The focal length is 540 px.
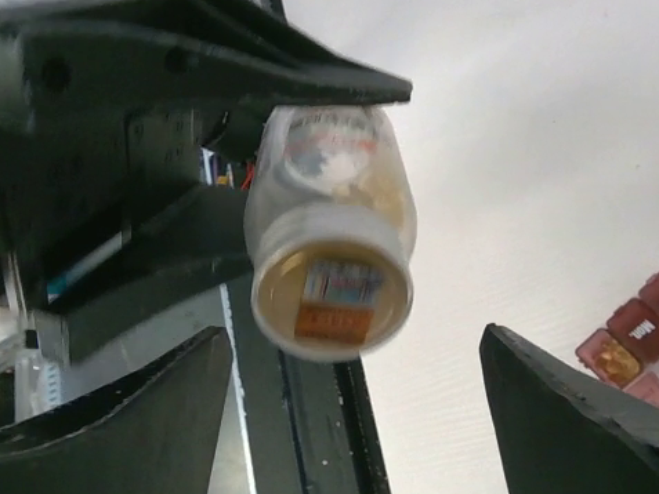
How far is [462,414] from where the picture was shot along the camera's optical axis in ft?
1.377

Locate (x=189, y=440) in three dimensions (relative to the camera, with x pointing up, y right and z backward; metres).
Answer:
(-0.041, -0.029, -0.113)

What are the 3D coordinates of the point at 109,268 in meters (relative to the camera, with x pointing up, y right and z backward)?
(-0.007, -0.068, -0.171)

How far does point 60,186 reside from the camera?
153 millimetres

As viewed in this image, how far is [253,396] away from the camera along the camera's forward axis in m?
0.547

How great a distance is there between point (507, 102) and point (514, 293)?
0.164 metres

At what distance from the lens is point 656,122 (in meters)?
0.382

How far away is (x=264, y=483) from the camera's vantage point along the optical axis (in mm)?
516

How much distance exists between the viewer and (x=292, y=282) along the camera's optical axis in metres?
0.128

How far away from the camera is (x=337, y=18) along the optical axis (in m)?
0.597

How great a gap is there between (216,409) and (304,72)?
10.2 cm

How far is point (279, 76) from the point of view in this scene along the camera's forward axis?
6.29 inches

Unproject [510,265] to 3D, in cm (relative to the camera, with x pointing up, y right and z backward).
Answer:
(-1.5, 14.5, -42.4)

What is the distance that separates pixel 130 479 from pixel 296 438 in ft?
1.463

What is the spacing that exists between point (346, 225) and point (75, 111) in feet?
0.224

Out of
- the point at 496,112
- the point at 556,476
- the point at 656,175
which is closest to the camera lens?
the point at 556,476

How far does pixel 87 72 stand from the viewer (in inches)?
5.07

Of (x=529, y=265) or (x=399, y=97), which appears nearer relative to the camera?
(x=399, y=97)

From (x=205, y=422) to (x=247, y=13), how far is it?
5.49 inches

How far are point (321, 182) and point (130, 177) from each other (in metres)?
0.075

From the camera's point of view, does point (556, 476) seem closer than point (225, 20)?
Yes

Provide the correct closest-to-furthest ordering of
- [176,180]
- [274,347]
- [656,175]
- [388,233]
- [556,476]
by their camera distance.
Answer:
1. [556,476]
2. [388,233]
3. [176,180]
4. [656,175]
5. [274,347]

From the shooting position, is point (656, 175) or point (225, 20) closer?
point (225, 20)
